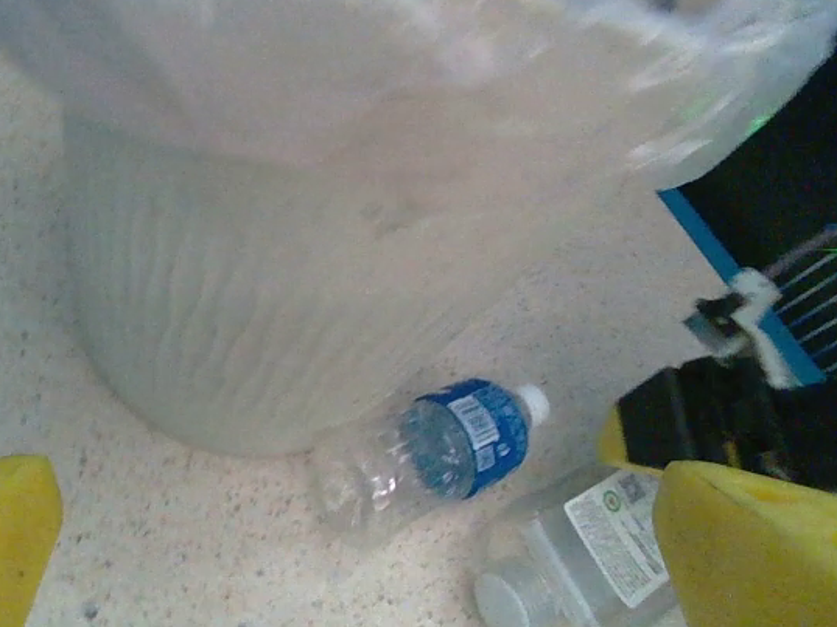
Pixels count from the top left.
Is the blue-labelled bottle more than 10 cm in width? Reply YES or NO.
NO
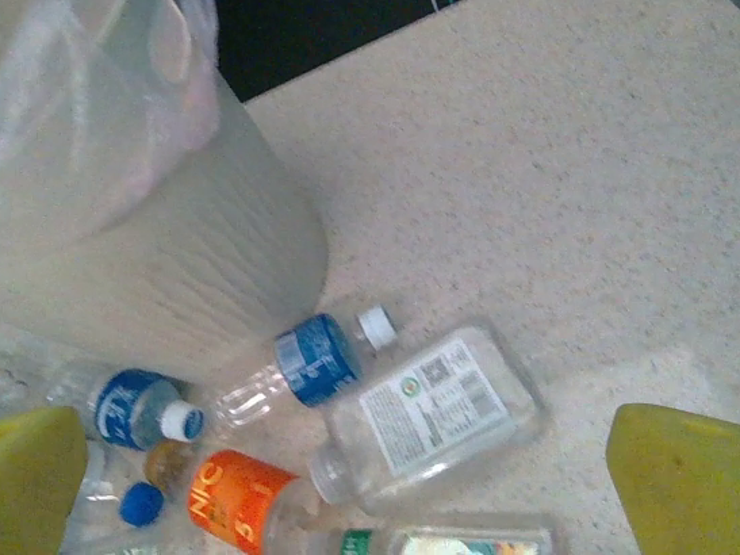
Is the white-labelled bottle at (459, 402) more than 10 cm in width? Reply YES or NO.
NO
